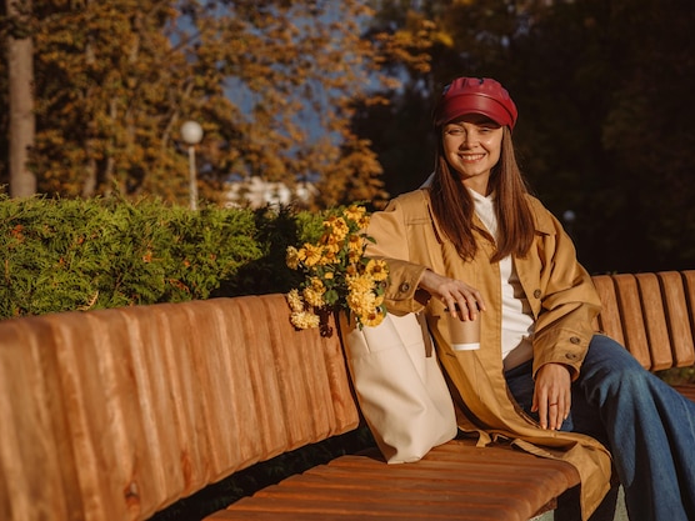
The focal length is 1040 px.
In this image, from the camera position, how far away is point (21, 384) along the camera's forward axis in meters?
2.12

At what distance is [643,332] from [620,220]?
27.9m

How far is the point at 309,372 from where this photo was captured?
143 inches

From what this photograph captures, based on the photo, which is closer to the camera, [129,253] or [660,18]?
[129,253]

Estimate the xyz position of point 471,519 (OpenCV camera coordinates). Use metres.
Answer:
(0.34, 0.72, 2.87)

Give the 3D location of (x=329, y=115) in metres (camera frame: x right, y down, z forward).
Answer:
(-0.32, -2.58, 18.45)

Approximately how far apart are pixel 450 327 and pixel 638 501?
0.87 metres

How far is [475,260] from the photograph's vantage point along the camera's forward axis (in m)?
3.92

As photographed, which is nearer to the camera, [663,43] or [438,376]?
[438,376]

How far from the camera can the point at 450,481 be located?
330cm

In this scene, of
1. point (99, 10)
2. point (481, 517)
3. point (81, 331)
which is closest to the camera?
point (81, 331)

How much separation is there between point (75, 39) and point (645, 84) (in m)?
12.0

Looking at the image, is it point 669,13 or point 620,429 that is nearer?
point 620,429

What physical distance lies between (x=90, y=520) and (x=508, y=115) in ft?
7.78

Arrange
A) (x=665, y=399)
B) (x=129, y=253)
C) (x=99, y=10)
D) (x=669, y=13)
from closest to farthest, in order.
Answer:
(x=665, y=399) → (x=129, y=253) → (x=99, y=10) → (x=669, y=13)

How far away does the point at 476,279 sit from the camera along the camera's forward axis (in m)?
3.92

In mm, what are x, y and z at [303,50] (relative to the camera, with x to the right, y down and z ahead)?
(-772, -3651, 18006)

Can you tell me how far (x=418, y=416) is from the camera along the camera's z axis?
355 centimetres

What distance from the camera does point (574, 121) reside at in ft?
115

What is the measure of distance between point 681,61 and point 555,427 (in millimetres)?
17859

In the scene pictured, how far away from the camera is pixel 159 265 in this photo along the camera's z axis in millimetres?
4534

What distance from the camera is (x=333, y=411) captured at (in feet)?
12.3

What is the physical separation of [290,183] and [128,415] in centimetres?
1591
